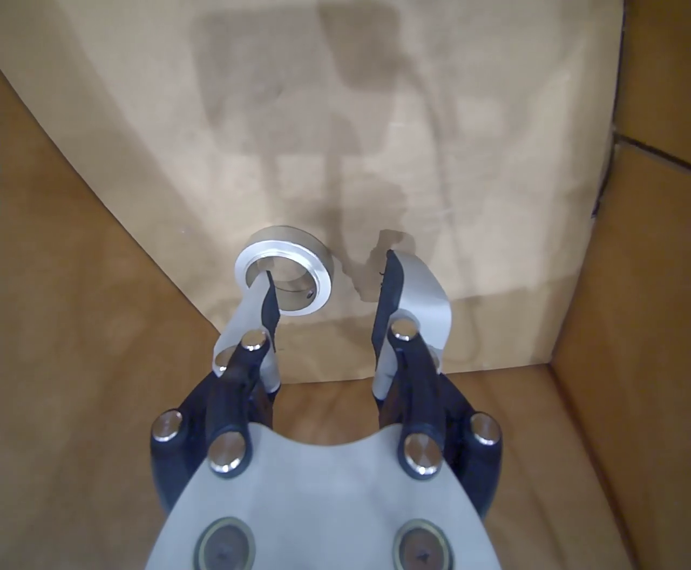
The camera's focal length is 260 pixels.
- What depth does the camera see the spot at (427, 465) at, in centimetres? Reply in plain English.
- Measured from the camera, the spot at (427, 465) is 5.3 cm away.
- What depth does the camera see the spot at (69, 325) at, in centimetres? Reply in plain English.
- Measured from the camera, the spot at (69, 325) is 10.6 cm away.
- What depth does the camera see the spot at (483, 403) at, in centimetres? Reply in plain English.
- Measured from the camera, the spot at (483, 403) is 16.3 cm away.
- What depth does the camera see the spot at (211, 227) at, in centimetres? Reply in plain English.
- Measured from the camera, the spot at (211, 227) is 12.7 cm away.
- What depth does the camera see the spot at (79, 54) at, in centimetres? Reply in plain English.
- Measured from the camera, the spot at (79, 54) is 8.4 cm away.
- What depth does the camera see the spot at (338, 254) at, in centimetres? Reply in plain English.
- Measured from the camera, the spot at (338, 254) is 12.8 cm away.
